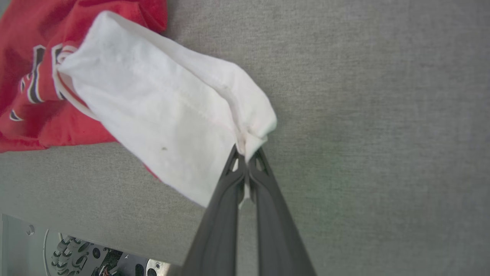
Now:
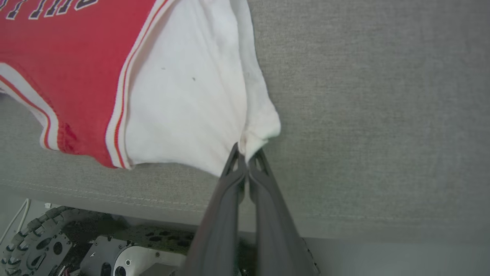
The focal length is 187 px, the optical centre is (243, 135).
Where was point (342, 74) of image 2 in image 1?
[358, 178]
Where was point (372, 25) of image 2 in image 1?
[398, 124]
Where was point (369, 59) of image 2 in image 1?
[390, 163]
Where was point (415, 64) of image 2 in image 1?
[441, 171]
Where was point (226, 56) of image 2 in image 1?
hidden
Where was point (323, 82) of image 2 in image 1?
[338, 186]
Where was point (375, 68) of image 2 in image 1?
[395, 174]
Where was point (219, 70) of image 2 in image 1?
hidden
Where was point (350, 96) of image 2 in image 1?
[364, 201]
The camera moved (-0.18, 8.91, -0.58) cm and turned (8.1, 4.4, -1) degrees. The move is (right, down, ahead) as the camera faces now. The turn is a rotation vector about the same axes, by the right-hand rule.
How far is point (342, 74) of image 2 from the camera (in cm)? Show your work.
In image 1: (358, 178)
Lens distortion: small
Corrected for the turn = (358, 178) rotated by (-8.1, -4.4, 1) degrees = (343, 206)
Parallax in y = 206 - 74 = 132 px
Pixels from centre = 206 - 135 = 71 px
Depth = (focal length * move down - pixels from centre * move ahead) / parallax = (187 * 8.91 - 71 * (-0.58)) / 132 = (1666.17 - (-41.18)) / 132 = 1707.35 / 132 = 12.9 cm
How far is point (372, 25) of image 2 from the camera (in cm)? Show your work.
In image 1: (398, 124)
Lens distortion: small
Corrected for the turn = (398, 124) rotated by (-8.1, -4.4, 1) degrees = (375, 153)
Parallax in y = 153 - 25 = 128 px
Pixels from centre = 153 - 135 = 18 px
Depth = (focal length * move down - pixels from centre * move ahead) / parallax = (187 * 8.91 - 18 * (-0.58)) / 128 = (1666.17 - (-10.44)) / 128 = 1676.61 / 128 = 13.1 cm
